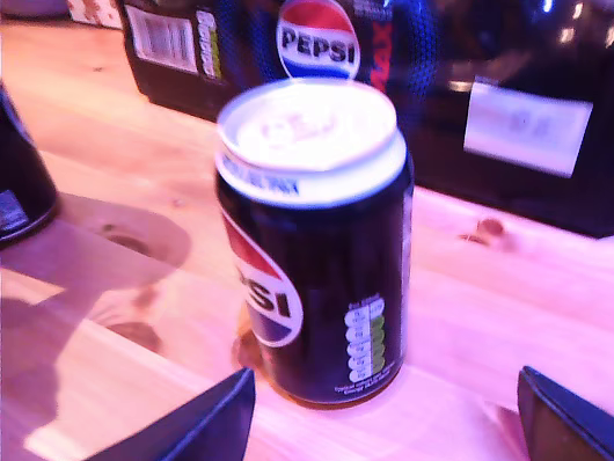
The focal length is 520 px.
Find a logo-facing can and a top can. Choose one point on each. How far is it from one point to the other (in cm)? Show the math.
Logo-facing can: pixel (315, 181), depth ≈ 14.4 cm
Top can: pixel (307, 143), depth ≈ 15.1 cm
Offset in the image plane ≈ 1.3 cm
Depth offset = 15.1 − 14.4 = 0.7 cm
Straight-line distance = √(offset in the image plane² + depth offset²) = √(1.3² + 0.7²) = 1.5 cm
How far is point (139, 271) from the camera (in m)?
0.28
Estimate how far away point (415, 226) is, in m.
0.30
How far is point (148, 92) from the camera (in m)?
0.41
